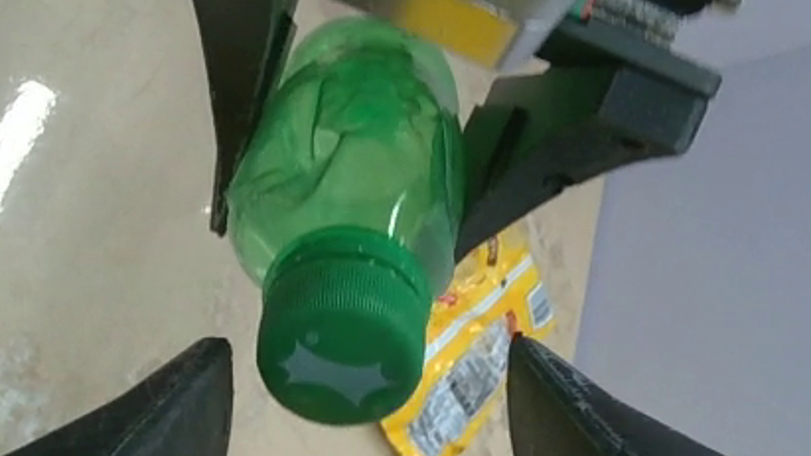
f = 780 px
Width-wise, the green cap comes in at 3 cm.
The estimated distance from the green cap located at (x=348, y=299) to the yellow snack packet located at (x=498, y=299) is 56 cm.
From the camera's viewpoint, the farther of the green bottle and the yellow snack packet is the yellow snack packet.
